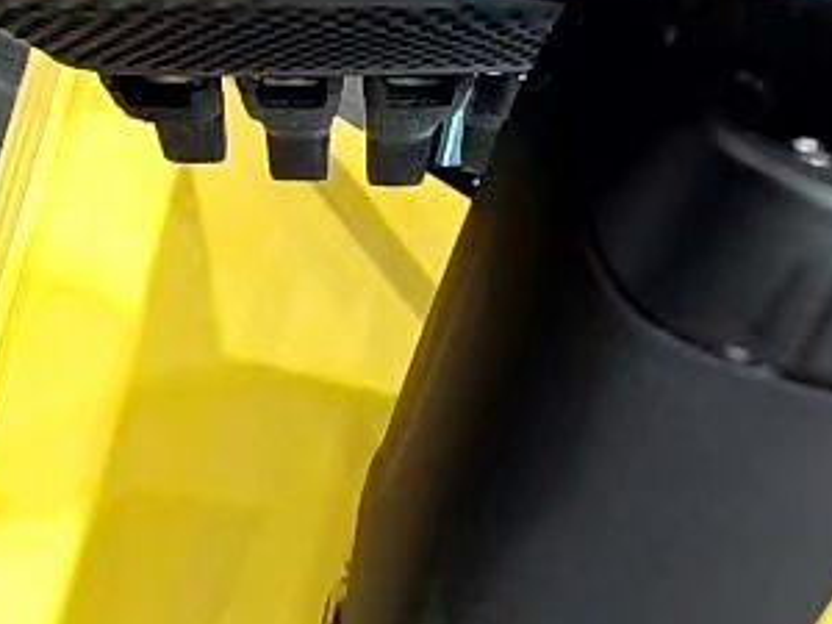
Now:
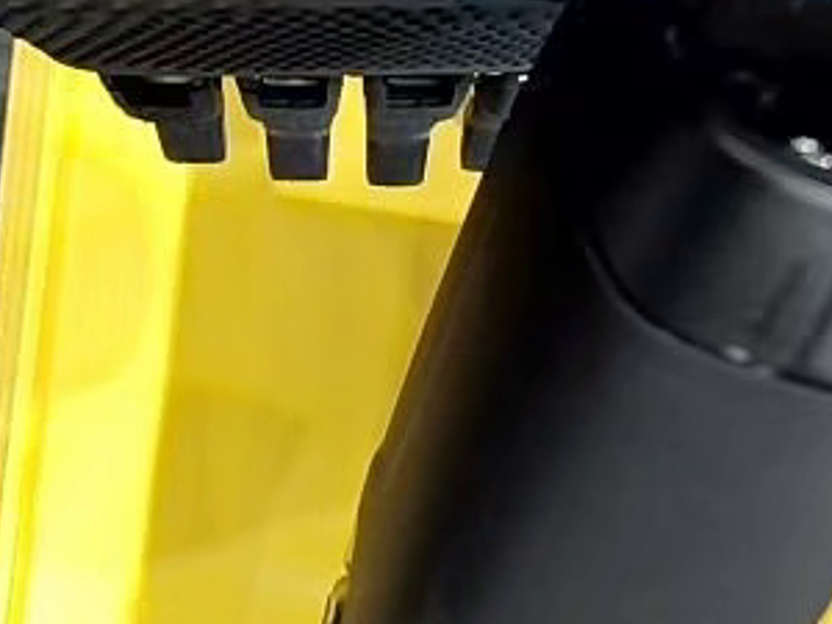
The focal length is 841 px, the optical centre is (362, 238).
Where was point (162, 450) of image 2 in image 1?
[64, 613]
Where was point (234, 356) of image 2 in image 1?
[154, 519]
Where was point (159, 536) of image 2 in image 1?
out of view
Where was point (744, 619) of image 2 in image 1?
on the gripper
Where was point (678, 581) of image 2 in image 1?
on the gripper
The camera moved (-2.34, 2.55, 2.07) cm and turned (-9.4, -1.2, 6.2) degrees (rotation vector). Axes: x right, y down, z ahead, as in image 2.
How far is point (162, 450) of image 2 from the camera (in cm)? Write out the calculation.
Same point in image 1: (64, 613)
Lens distortion: small
Corrected for the turn = (64, 613) rotated by (9.4, 1.2, -6.2) degrees = (133, 482)
Parallax in y = 482 - 450 = 32 px
Pixels from centre = 482 - 238 = 244 px
Depth = (focal length * move down - pixels from centre * move ahead) / parallax = (841 * 2.55 - 244 * 2.07) / 32 = (2144.55 - 505.08) / 32 = 1639.47 / 32 = 51.2 cm
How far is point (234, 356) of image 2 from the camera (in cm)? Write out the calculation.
Same point in image 1: (154, 519)
Lens distortion: small
Corrected for the turn = (154, 519) rotated by (9.4, 1.2, -6.2) degrees = (204, 390)
Parallax in y = 390 - 356 = 34 px
Pixels from centre = 390 - 238 = 152 px
Depth = (focal length * move down - pixels from centre * move ahead) / parallax = (841 * 2.55 - 152 * 2.07) / 34 = (2144.55 - 314.64) / 34 = 1829.91 / 34 = 53.8 cm
